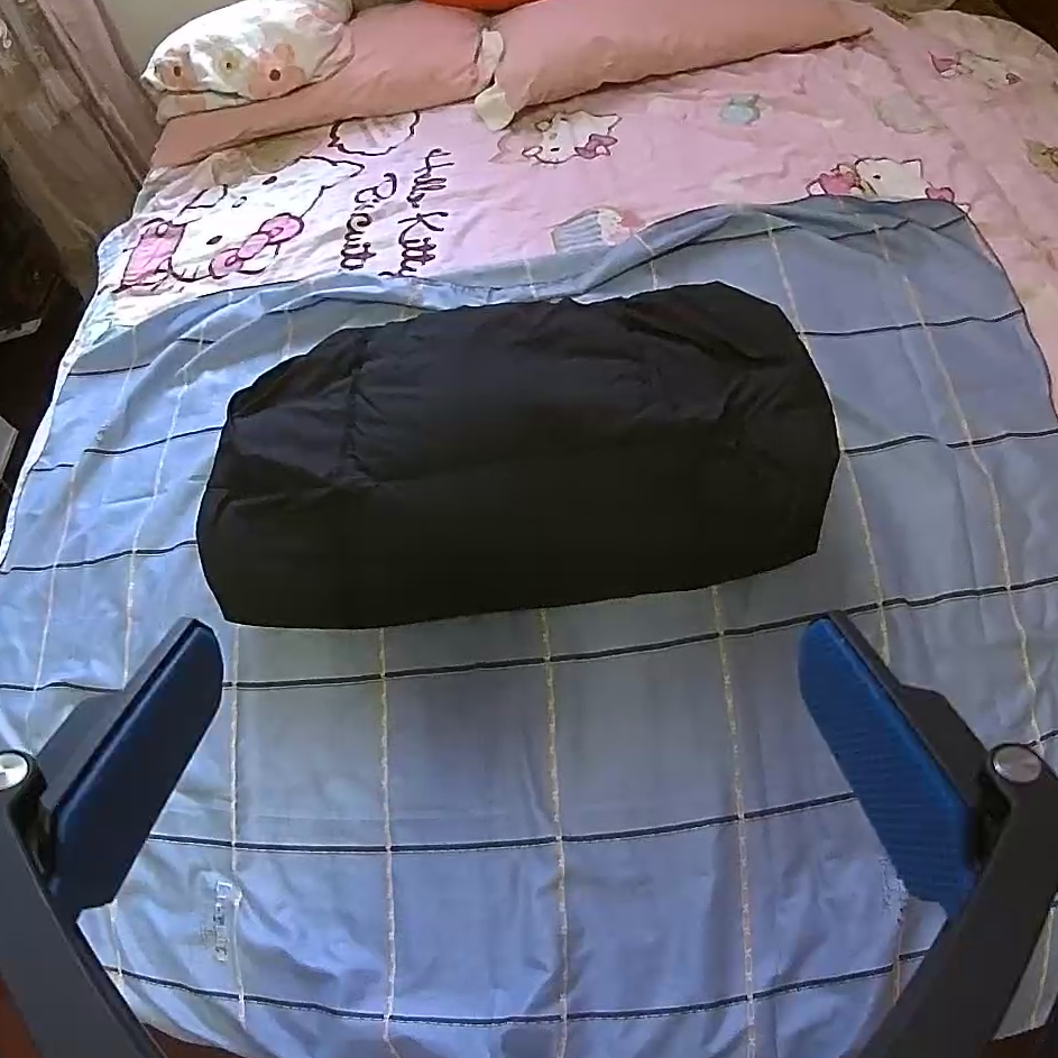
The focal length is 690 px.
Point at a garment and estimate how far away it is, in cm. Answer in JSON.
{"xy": [467, 460], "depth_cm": 55.6}
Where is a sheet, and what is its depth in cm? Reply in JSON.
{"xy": [299, 917], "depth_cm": 47.7}
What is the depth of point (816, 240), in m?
0.777
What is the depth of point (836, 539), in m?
0.580
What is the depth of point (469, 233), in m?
0.900
